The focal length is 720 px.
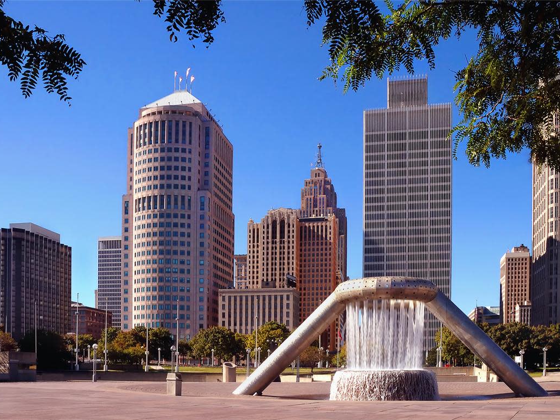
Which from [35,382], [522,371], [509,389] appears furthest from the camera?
[35,382]

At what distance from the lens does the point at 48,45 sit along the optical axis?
7165 millimetres

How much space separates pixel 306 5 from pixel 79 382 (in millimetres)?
59816

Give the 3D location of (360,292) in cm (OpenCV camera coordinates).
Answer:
(414, 423, 3697)

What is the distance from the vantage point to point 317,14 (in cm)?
689

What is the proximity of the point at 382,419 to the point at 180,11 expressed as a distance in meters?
15.3

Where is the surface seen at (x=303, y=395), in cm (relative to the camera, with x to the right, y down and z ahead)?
(143, 1110, 4312)

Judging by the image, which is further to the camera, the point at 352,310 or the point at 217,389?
the point at 217,389

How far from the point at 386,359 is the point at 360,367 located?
7.48ft

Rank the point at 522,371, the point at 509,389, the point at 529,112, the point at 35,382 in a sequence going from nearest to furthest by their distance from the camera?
the point at 529,112 → the point at 522,371 → the point at 509,389 → the point at 35,382

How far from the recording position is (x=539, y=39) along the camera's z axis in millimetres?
8085

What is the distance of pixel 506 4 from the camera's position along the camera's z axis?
7.95 metres

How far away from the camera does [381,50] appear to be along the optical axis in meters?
8.28

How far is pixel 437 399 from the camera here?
36.1 meters

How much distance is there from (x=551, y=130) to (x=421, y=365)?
3584cm

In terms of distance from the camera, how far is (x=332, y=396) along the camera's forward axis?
37.5 m

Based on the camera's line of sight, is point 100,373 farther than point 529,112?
Yes

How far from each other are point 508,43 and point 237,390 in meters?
33.3

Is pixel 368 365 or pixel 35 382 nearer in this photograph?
pixel 368 365

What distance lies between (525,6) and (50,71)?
5074 mm

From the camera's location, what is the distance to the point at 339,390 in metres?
37.2

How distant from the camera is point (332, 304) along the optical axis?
38.9 m

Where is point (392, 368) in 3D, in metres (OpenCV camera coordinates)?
(6.64, 9.32, 42.47)
